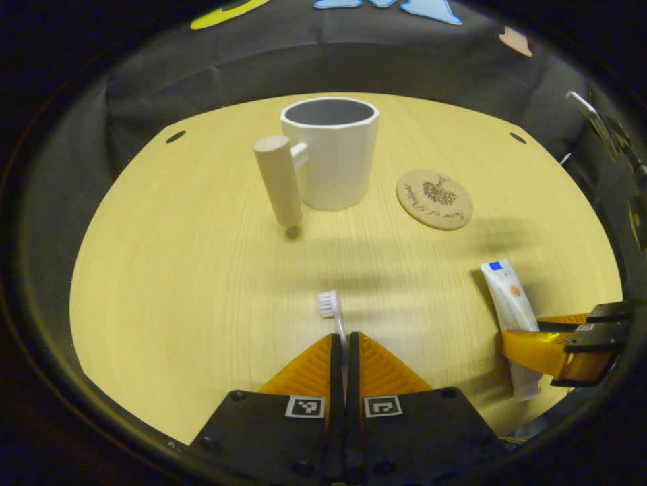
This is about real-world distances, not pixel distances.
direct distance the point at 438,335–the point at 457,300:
4.1 centimetres
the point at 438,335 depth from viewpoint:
14.4 centimetres
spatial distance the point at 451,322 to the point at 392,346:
5.8 centimetres
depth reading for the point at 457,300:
15.8 centimetres
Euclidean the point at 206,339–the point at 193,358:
3.0 centimetres
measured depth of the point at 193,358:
14.6 centimetres
